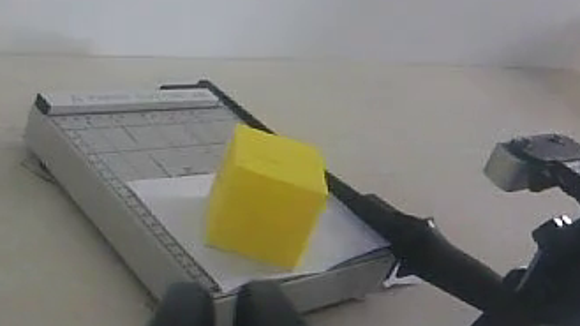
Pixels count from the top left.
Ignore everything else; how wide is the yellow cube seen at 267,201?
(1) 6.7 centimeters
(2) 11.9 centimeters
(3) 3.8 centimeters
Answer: 1
